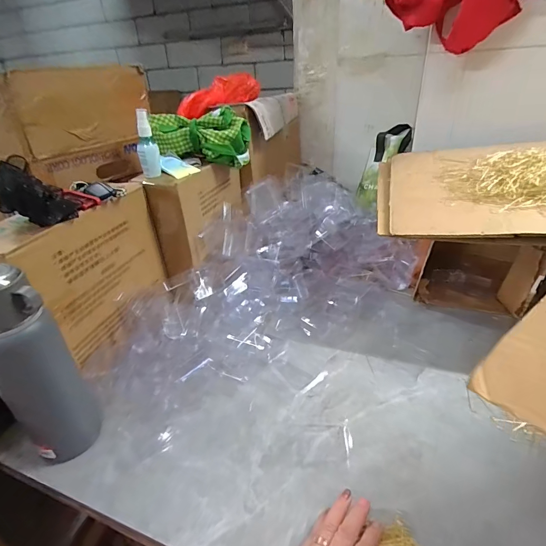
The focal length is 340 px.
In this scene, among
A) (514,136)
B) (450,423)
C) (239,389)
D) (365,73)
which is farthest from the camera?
(365,73)

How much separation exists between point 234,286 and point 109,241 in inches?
9.30

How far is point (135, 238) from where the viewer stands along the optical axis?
0.641m

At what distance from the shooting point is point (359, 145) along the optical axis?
42.49 inches

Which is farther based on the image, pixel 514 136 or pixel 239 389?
pixel 514 136

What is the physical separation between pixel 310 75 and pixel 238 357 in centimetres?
88.6

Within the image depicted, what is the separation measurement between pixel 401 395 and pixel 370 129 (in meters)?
0.817

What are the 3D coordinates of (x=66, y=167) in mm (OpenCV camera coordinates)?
(-435, -222, 723)

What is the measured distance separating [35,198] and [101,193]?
0.399 feet

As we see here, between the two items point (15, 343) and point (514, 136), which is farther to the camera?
point (514, 136)

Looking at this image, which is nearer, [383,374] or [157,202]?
[383,374]

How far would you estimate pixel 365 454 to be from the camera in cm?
45.6

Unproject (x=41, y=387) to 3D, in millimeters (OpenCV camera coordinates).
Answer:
(-290, 144, 430)

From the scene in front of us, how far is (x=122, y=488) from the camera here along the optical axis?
44.2 centimetres

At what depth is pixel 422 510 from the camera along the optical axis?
0.396 metres

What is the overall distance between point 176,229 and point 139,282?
125 mm

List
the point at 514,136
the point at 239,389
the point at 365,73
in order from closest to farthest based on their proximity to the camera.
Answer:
the point at 239,389 → the point at 514,136 → the point at 365,73

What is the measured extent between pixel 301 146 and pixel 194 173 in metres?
0.583

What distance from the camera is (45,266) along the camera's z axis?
1.522 ft

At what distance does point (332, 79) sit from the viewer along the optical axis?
3.372 ft

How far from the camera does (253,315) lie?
64.6 centimetres

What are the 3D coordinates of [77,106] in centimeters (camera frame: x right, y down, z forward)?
(-40.7, -34.5, 71.2)

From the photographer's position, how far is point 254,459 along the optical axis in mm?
454
